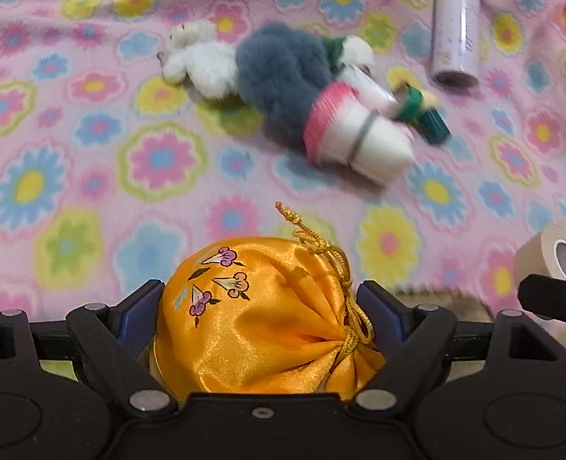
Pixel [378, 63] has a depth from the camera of 43.2 centimeters.
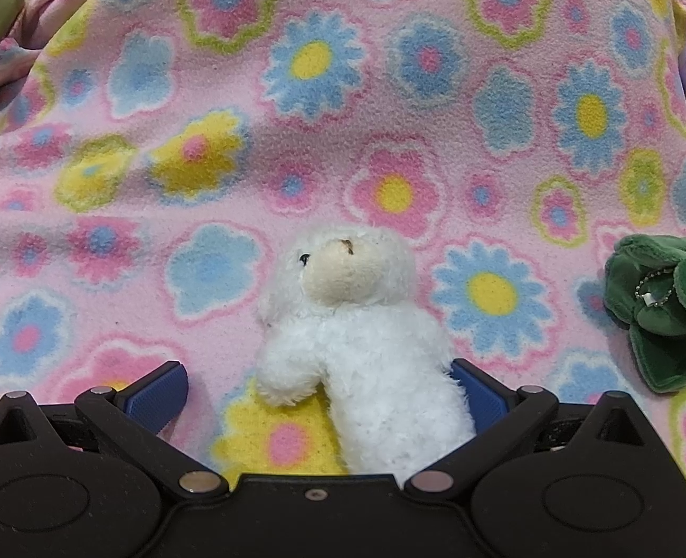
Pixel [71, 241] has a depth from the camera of 16.4 centimeters.
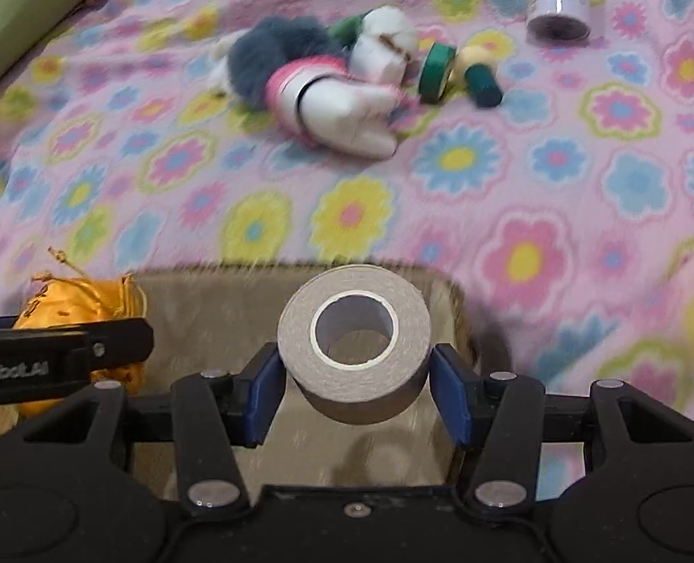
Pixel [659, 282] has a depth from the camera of 22.8 centimeters.
